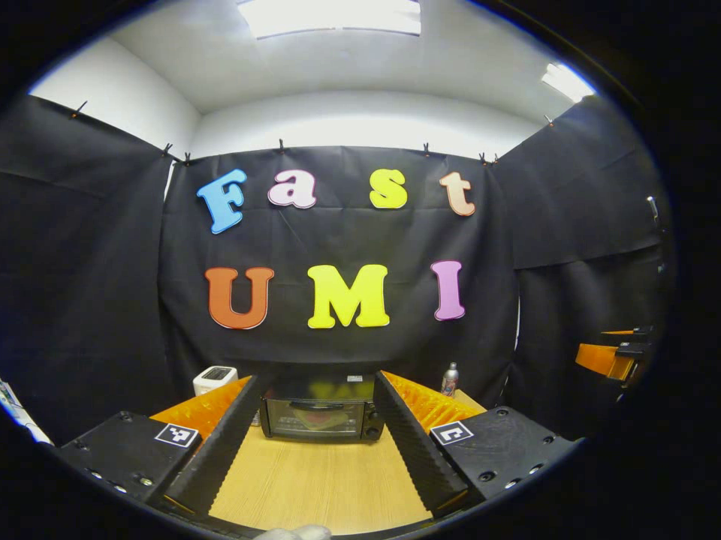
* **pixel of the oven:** (321, 409)
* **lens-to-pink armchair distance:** Not in this picture
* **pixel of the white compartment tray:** Not in this picture
